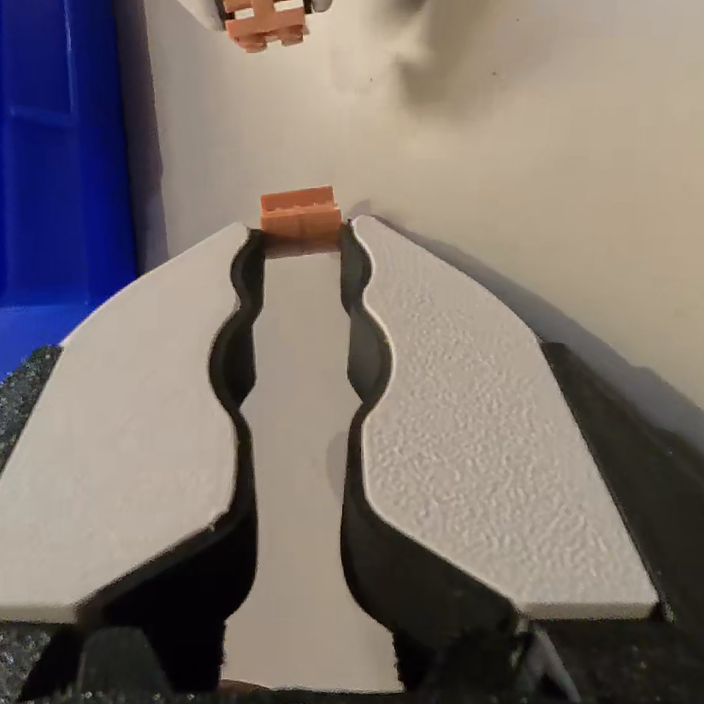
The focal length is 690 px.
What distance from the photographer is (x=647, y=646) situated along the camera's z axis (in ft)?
0.215

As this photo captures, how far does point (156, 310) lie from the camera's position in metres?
0.099

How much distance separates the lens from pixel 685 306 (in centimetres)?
10.3

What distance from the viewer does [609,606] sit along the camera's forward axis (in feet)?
0.223

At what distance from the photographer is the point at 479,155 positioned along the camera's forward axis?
0.129m

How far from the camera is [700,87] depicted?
10.0 cm

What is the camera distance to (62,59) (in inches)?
8.53
